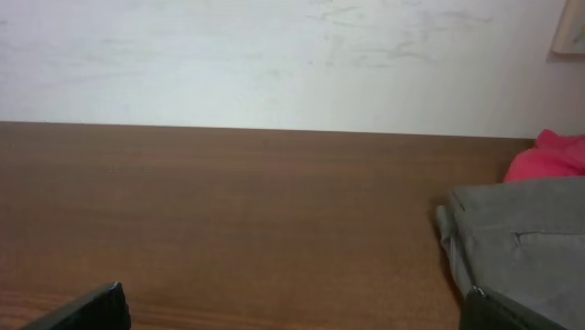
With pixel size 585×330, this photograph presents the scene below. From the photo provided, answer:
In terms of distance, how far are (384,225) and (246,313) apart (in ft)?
0.598

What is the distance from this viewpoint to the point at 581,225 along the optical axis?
33.4 cm

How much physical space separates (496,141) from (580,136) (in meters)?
0.121

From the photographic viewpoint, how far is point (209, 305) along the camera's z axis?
0.996 feet

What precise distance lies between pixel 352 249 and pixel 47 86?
0.603 metres

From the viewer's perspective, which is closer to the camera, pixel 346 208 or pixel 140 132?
pixel 346 208

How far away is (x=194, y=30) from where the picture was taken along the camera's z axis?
567 millimetres

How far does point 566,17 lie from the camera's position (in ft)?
1.639

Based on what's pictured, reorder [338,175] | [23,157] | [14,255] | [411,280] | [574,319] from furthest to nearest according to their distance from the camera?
1. [23,157]
2. [338,175]
3. [14,255]
4. [411,280]
5. [574,319]

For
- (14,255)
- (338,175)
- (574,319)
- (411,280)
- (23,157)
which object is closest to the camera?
(574,319)

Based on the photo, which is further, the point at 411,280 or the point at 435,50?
the point at 435,50

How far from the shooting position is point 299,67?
58.2 centimetres

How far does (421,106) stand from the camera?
0.594 meters

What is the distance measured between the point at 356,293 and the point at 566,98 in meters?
0.504

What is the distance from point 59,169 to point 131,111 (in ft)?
0.557

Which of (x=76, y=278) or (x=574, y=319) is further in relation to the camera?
(x=76, y=278)

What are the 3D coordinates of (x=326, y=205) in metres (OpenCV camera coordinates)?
(0.041, 0.048, 0.432)

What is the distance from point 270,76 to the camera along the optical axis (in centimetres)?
59.2

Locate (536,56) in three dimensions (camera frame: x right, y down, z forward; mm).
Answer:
(369, -164, 539)

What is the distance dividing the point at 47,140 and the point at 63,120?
0.254 ft

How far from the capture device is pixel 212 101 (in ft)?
2.039

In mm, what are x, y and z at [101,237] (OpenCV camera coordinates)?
(-204, 77, 383)

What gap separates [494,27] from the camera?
0.526 m
